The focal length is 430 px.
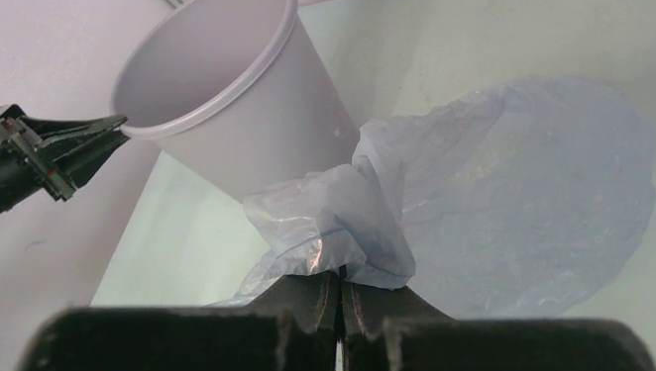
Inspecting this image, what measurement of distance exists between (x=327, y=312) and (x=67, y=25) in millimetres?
968

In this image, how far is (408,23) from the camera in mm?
722

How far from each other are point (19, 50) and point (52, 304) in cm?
47.5

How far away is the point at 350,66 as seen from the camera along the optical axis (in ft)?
2.462

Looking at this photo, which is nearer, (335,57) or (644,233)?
(644,233)

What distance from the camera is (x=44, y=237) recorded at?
82.4cm

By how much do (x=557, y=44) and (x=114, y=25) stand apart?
848 millimetres

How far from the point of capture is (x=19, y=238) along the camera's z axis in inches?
31.09

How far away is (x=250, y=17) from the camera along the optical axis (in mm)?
548

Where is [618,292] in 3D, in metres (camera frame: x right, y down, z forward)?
(0.284, 0.105, 0.404)

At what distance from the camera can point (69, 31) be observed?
2.752 feet

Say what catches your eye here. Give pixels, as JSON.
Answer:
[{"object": "bin", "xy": [219, 91]}]

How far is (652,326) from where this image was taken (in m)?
0.379

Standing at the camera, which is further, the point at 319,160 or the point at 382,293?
the point at 319,160

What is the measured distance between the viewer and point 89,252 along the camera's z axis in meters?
0.894

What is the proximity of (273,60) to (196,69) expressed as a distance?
20.1 cm

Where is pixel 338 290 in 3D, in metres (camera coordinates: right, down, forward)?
(0.002, 0.021, 0.088)

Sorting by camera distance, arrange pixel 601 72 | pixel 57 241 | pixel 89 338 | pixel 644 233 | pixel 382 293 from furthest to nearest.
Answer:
pixel 57 241, pixel 601 72, pixel 644 233, pixel 382 293, pixel 89 338
